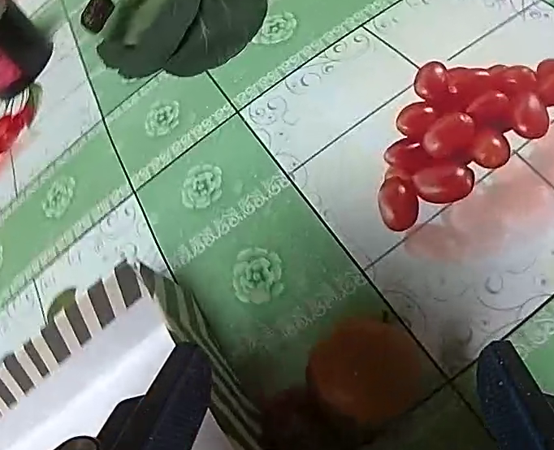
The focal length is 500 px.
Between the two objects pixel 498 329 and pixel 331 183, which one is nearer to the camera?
pixel 498 329

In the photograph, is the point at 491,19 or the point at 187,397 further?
the point at 491,19

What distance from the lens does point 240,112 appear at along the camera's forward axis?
8.46 inches

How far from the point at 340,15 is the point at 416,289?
0.137m

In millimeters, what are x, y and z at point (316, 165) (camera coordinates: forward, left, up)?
(188, -15, 22)

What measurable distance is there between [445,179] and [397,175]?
0.056ft

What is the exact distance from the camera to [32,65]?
12.03 inches

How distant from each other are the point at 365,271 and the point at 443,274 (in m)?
0.026

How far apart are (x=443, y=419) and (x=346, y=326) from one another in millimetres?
42

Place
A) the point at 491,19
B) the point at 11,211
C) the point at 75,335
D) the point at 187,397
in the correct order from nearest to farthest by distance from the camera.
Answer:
the point at 187,397 < the point at 75,335 < the point at 491,19 < the point at 11,211

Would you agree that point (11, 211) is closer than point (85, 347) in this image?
No

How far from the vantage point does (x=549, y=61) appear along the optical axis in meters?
0.168

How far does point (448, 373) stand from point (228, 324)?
0.253ft

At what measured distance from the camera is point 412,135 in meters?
0.177

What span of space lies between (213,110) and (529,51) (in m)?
0.139

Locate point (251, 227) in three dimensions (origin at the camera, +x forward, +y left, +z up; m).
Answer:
(0.187, 0.010, -0.001)

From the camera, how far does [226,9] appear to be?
0.769 ft

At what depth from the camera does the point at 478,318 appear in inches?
5.57

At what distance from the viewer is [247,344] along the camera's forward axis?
0.168 m

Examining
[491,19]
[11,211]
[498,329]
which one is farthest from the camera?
[11,211]

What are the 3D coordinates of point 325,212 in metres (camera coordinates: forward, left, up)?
(0.178, -0.017, 0.004)

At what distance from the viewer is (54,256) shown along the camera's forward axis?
0.736 feet

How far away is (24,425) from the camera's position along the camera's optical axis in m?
0.179
